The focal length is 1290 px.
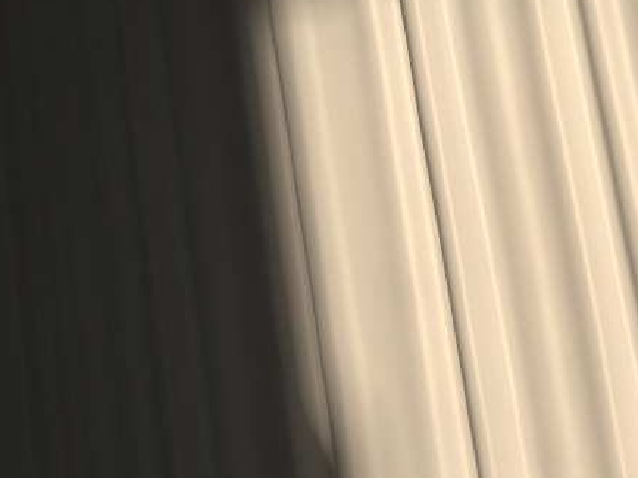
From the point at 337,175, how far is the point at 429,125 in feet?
1.49

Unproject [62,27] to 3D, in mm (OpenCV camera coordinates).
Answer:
(-1176, -944, 6251)

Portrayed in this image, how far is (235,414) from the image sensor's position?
203 inches

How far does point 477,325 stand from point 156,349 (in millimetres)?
1454

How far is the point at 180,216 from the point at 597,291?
77.1 inches

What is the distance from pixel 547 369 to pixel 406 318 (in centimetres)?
60

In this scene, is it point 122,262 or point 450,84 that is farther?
point 122,262

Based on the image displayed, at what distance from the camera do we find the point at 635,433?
4.35m

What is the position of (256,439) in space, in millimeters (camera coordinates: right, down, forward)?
(-248, 782, 5115)

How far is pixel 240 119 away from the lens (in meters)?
5.51

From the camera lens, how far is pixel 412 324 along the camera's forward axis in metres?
4.86

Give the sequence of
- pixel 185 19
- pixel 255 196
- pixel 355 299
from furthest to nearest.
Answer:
1. pixel 185 19
2. pixel 255 196
3. pixel 355 299

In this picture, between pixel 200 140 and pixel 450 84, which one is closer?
pixel 450 84

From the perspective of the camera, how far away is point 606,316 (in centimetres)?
449

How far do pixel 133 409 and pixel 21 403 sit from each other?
2.02 ft

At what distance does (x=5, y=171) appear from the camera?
6152 millimetres

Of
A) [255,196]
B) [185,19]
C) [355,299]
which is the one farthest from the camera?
[185,19]

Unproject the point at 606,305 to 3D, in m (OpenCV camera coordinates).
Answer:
(0.99, 0.23, 4.51)

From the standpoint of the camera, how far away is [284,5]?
5.51 m

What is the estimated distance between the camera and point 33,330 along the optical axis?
591 cm

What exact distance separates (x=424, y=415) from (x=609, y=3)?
5.11ft

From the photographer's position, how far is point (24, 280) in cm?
598

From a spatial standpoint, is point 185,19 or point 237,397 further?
point 185,19
